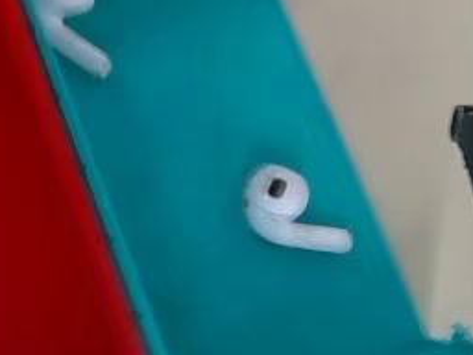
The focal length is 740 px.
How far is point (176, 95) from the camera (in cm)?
25.7
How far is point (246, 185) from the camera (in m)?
0.248
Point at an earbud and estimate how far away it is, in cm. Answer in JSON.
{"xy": [276, 193], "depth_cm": 24.1}
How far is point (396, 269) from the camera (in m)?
0.254
